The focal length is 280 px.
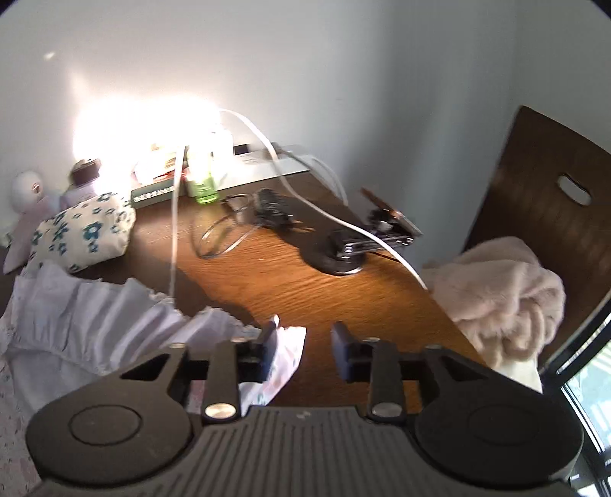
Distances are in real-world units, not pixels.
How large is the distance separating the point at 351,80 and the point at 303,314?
1.660ft

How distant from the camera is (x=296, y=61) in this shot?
449 millimetres

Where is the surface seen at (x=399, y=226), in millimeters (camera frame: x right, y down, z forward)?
(104, -41, 311)

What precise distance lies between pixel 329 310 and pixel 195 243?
0.211 meters

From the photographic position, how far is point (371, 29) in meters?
0.442

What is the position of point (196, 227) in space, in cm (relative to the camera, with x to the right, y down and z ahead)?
(-16.4, -5.1, 39.4)

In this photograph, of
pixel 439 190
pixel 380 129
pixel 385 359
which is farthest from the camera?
pixel 439 190

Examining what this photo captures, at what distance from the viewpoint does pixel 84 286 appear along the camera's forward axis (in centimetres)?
25.7

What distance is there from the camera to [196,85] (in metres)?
0.411

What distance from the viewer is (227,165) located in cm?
44.7

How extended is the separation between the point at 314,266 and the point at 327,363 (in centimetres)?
11.6

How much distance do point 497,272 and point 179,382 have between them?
1.195 feet

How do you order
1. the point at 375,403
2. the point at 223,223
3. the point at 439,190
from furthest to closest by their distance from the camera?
the point at 439,190 → the point at 223,223 → the point at 375,403

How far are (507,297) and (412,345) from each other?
0.502 ft

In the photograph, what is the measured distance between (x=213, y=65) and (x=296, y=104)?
0.184 m

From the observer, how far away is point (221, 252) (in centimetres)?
34.3

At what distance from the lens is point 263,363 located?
0.097m

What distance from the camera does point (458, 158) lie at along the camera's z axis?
0.738 meters

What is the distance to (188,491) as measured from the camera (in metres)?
0.032

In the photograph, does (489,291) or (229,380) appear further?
(489,291)

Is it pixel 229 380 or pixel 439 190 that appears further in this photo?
pixel 439 190

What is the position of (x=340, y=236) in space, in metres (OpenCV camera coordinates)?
(0.035, -0.027, 0.303)

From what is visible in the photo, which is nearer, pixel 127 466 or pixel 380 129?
pixel 127 466
